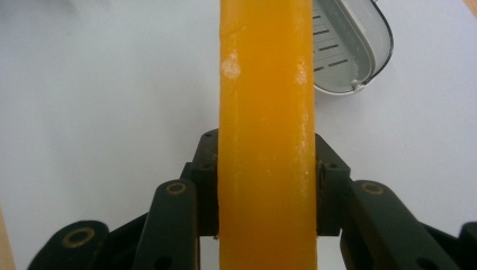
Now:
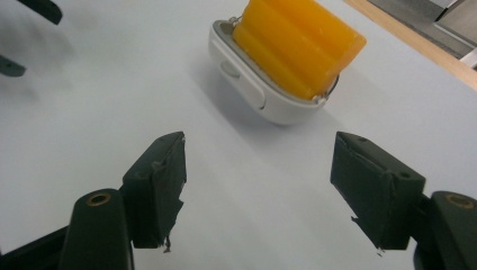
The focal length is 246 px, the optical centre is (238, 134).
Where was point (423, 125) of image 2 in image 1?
[461, 124]
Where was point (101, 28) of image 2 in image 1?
out of view
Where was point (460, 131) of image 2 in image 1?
out of view
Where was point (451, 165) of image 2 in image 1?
[473, 170]
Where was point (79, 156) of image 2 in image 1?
[115, 85]
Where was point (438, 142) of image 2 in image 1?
[469, 145]
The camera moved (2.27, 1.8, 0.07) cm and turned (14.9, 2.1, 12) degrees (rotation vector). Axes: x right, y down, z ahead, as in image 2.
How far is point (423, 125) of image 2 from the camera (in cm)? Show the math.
In image 1: (461, 124)
Lens distortion: small
Corrected for the turn = (461, 124) rotated by (-14.9, -2.1, -12) degrees = (445, 143)
Shift in x = 445 − 423 = 22 px
Pixels from centre = 445 − 238 = 207 px
Depth = (focal length × move right − pixels from centre × move ahead) ÷ shift = (246 × 2.27 − 207 × 0.07) ÷ 22 = (558.42 − 14.49) ÷ 22 = 543.93 ÷ 22 = 24.7 cm
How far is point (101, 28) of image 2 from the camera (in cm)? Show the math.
In image 1: out of view, so can't triangulate
Depth by eye ≈ 30.4 cm
